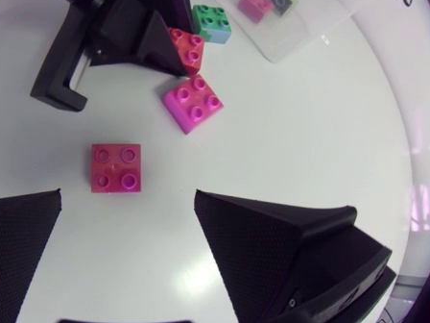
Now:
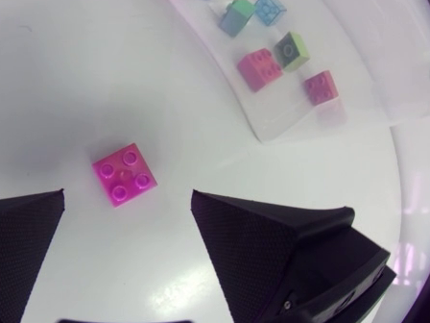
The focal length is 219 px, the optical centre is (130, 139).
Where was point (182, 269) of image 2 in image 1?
[232, 170]
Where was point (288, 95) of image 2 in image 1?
[283, 28]
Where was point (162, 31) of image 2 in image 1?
out of view
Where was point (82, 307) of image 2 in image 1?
[140, 229]
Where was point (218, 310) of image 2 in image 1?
hidden
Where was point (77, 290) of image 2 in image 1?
[134, 208]
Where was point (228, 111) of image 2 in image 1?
[238, 36]
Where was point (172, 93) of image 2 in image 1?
hidden
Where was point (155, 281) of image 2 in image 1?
[209, 184]
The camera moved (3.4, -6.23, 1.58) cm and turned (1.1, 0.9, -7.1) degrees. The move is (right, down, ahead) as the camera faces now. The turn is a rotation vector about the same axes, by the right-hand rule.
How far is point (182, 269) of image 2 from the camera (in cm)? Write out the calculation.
Same point in image 1: (232, 170)
Lens distortion: too large to triangulate
Depth ~ 14.2 cm
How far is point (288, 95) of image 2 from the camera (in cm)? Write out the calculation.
Same point in image 1: (283, 28)
Lens distortion: too large to triangulate
Depth ~ 18.2 cm
